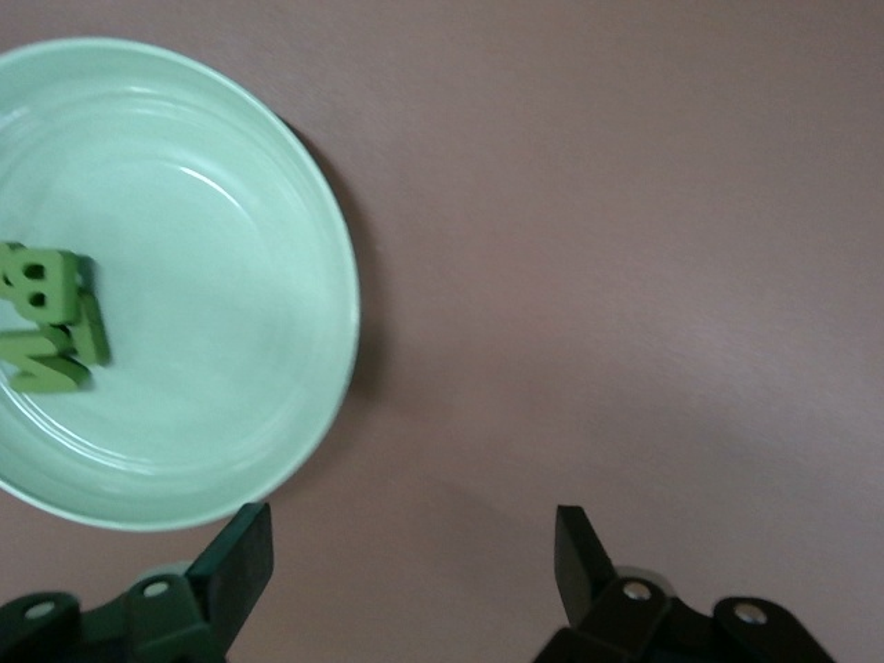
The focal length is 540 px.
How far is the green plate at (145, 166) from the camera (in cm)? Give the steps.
Real span ≈ 18.9 cm
Opposite edges: (179, 55), (179, 526)
Span in pixels = 526 − 55 = 471 px
Distance = focal length × real span / span in pixels = 540 × 18.9 / 471 = 21.7 cm
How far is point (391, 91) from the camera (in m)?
0.226
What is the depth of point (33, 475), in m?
0.236
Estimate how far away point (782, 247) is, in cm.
23.2
